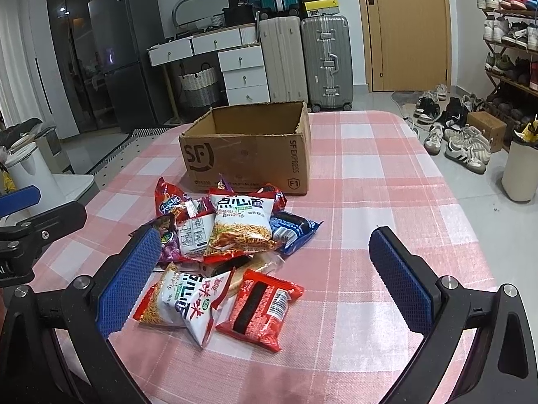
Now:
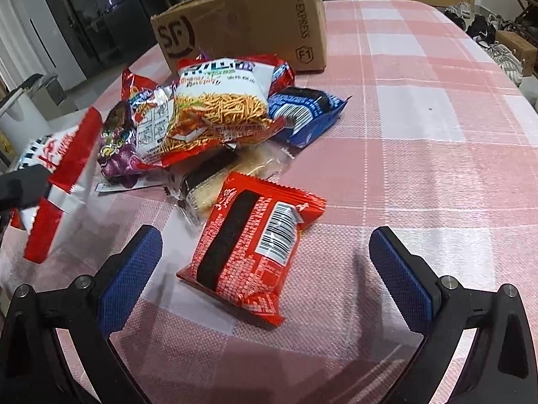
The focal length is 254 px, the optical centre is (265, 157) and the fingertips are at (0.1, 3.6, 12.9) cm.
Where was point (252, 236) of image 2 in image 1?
[264, 306]
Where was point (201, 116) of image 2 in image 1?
[233, 238]
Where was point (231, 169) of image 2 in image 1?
[246, 267]
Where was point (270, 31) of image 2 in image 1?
[271, 165]
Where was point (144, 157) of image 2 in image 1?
[186, 253]
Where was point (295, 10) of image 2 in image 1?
[290, 153]
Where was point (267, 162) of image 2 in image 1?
[268, 264]
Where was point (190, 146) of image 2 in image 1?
[223, 253]
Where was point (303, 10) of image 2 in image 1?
[296, 154]
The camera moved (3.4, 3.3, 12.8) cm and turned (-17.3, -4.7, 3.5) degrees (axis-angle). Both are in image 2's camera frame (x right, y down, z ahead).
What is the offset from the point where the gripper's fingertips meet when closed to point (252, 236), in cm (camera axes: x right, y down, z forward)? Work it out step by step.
Match in image 1: (264, 306)
Lens distortion: significant, but it mostly cancels in the depth
Corrected for the turn = (264, 306) rotated by (17.3, 4.7, -3.5) degrees = (290, 216)
Parallax in x = 290 - 252 = 38 px
Pixels from centre = 290 - 265 = 25 px
Depth = (focal length * move right - pixels from centre * move ahead) / parallax = (254 * 3.4 - 25 * 12.8) / 38 = (863.6 - 320) / 38 = 543.6 / 38 = 14.3 cm
Right of the camera ~ -0.8 cm
Down from the camera ~ 4.6 cm
From the fingertips = (right, down, depth) - fingertips = (-0.8, 4.6, 14.3) - (0.1, 3.6, 12.9) = (-0.9, 1.0, 1.4) cm
Between the fingers? maybe
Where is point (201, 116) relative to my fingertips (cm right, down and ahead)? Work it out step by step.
Match in image 1: (233, 238)
Lens distortion: small
Corrected for the turn = (233, 238) rotated by (17.3, 4.7, -3.5) degrees = (258, 160)
Parallax in x = 258 - 201 = 57 px
Pixels from centre = 258 - 265 = -7 px
Depth = (focal length * move right - pixels from centre * move ahead) / parallax = (254 * 3.4 - (-7) * 12.8) / 57 = (863.6 - (-89.6)) / 57 = 953.2 / 57 = 16.7 cm
Right of the camera ~ -4.4 cm
Down from the camera ~ -2.7 cm
From the fingertips = (right, down, depth) - fingertips = (-4.4, -2.7, 16.7) - (0.1, 3.6, 12.9) = (-4.5, -6.3, 3.8) cm
Between the fingers? no
